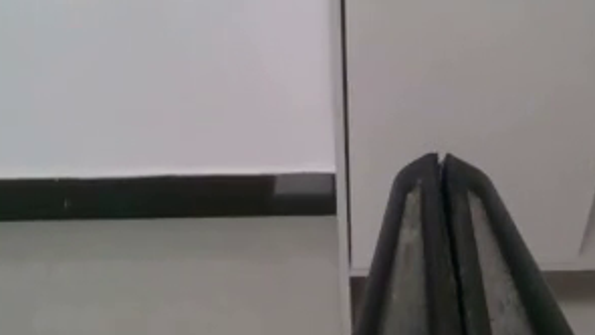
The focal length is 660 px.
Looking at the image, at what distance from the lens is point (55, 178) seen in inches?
31.09

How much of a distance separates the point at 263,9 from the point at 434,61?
26.8 centimetres

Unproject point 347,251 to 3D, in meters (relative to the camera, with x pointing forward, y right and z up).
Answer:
(0.554, 0.043, -0.071)

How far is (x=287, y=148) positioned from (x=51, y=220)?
0.297 metres

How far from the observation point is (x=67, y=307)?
28.30 inches

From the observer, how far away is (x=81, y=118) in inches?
29.49

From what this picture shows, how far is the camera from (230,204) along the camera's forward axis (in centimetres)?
79.7

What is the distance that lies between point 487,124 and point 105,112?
17.25 inches

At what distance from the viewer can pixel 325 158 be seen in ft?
2.499

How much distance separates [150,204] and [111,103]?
0.428 ft

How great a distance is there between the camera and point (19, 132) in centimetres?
76.5

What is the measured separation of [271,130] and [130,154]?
0.163 m

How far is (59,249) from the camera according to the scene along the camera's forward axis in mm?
784

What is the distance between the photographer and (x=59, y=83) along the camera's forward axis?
0.729 metres

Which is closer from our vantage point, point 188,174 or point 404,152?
point 404,152

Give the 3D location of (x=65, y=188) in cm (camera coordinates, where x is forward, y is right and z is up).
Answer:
(79.3, -26.4, -2.5)

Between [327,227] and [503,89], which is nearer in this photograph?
[503,89]

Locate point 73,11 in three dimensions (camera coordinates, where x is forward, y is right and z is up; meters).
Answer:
(0.684, -0.216, 0.152)

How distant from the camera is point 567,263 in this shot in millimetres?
558

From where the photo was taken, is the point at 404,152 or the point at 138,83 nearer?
the point at 404,152

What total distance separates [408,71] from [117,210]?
47.1cm
